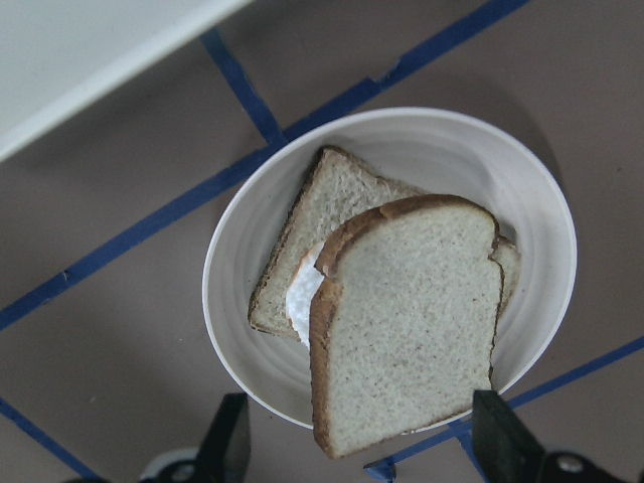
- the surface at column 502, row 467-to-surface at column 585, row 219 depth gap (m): 0.139
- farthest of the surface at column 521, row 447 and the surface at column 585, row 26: surface at column 585, row 26
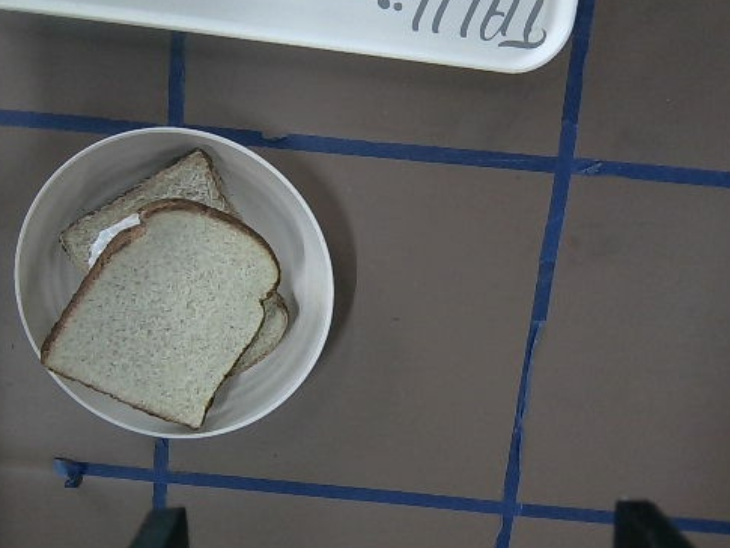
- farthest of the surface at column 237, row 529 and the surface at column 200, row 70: surface at column 237, row 529
